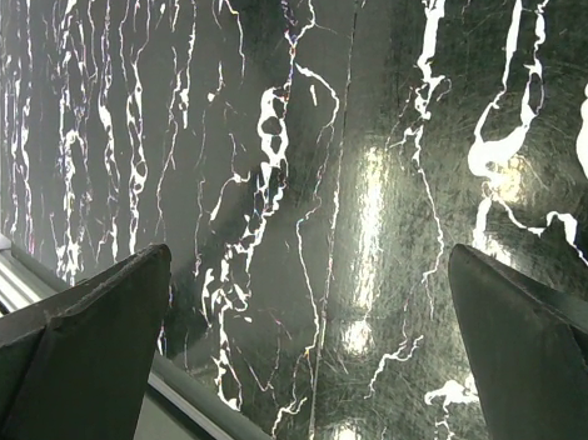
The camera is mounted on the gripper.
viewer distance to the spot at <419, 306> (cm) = 21.4
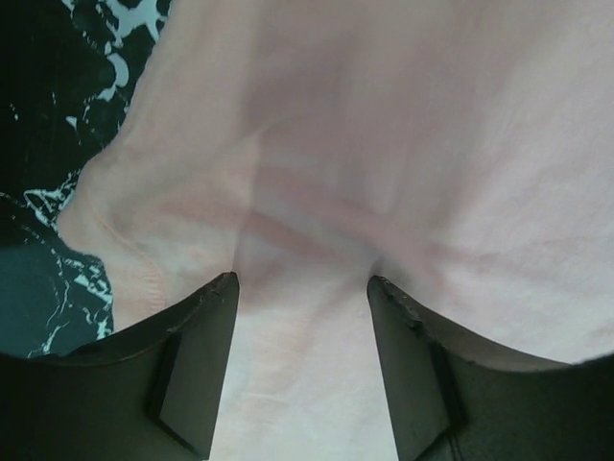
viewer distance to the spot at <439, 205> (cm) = 13.5
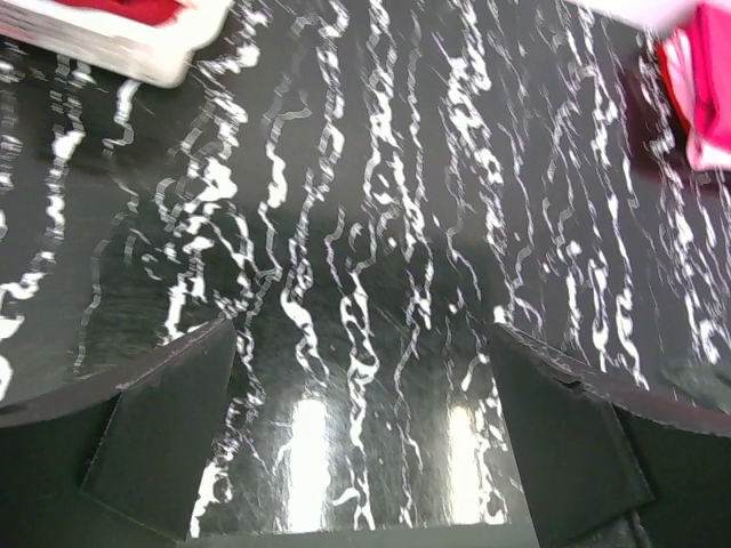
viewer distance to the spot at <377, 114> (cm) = 48.5
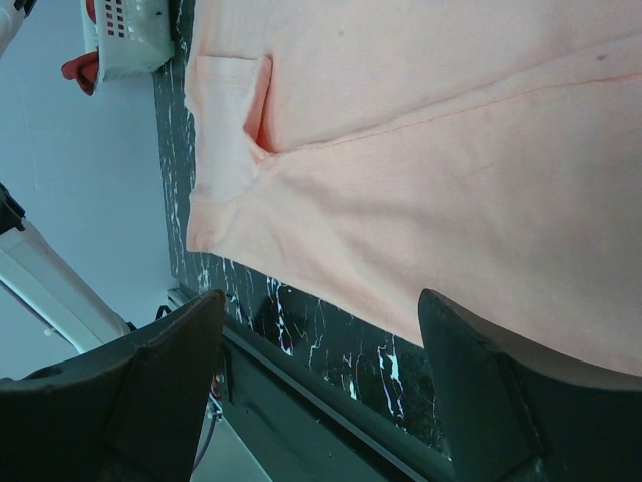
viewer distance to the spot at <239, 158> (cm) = 41.4
